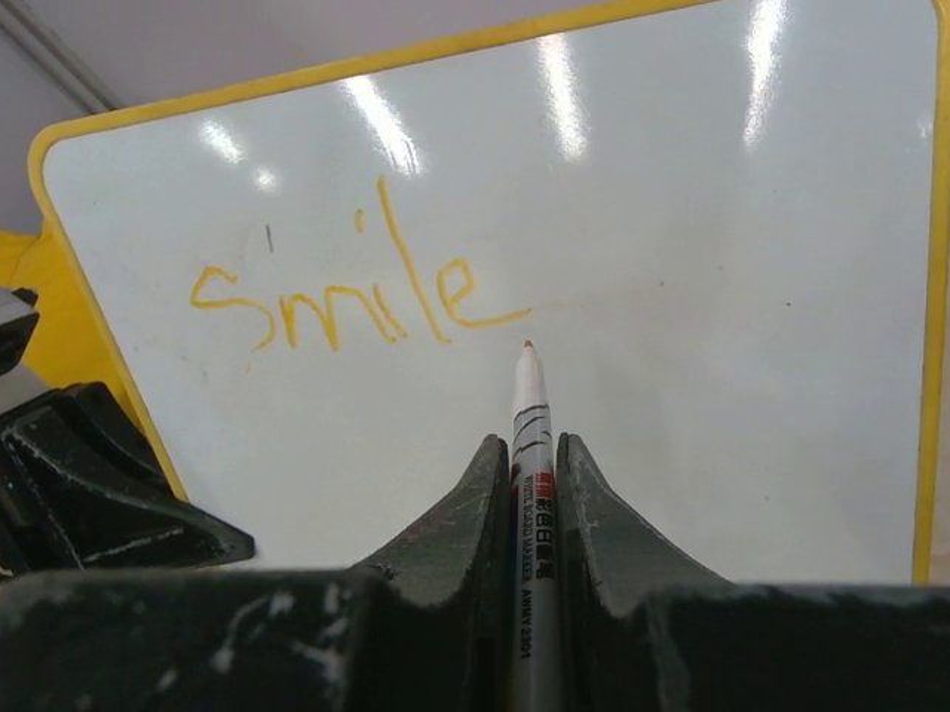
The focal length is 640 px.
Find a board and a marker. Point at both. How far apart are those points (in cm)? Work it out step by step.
Board: at (633, 181), depth ≈ 22.1 cm
Marker: at (536, 594), depth ≈ 9.6 cm
Gap across the image ≈ 10.1 cm
Depth gap = 22.1 − 9.6 = 12.5 cm
Distance = √(gap across the image² + depth gap²) = √(10.1² + 12.5²) = 16.1 cm
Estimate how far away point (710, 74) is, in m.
0.203
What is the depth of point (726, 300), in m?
0.231
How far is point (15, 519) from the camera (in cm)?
29.9
